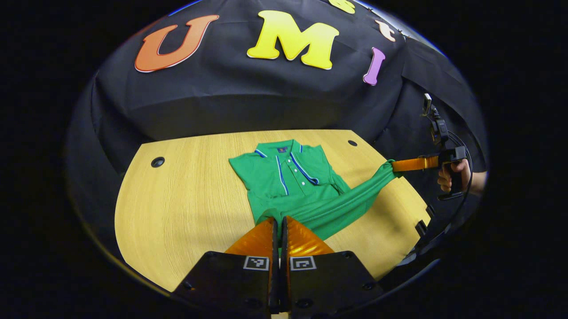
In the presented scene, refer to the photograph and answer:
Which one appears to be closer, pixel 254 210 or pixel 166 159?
pixel 254 210

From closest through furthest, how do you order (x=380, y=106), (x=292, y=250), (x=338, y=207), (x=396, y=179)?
(x=292, y=250) < (x=338, y=207) < (x=396, y=179) < (x=380, y=106)

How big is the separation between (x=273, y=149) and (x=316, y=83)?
34.0 cm

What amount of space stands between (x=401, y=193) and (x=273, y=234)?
0.559m

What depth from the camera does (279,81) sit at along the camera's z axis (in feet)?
1.365

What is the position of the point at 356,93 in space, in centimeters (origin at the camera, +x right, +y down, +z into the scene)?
(35.3, -38.0, 53.8)

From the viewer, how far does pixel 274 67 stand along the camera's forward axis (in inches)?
14.63

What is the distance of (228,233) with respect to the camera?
0.760ft

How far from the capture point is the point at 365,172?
461mm

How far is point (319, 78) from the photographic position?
17.65 inches

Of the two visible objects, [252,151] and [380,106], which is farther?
[380,106]

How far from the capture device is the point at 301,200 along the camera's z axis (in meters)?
0.327

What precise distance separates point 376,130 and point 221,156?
37.38 inches

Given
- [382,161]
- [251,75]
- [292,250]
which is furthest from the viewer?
[382,161]

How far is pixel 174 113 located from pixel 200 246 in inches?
18.18

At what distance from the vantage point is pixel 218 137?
486 mm

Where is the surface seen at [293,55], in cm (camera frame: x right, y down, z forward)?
(3.6, -42.0, 35.3)

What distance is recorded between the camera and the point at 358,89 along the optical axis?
520mm

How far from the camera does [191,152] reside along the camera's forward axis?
1.296ft

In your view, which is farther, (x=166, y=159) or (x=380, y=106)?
(x=380, y=106)

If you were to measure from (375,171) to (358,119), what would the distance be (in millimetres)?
395

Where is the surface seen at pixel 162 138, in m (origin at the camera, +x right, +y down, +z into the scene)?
(-0.470, -0.110, 0.397)

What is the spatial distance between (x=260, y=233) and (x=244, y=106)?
0.467 meters
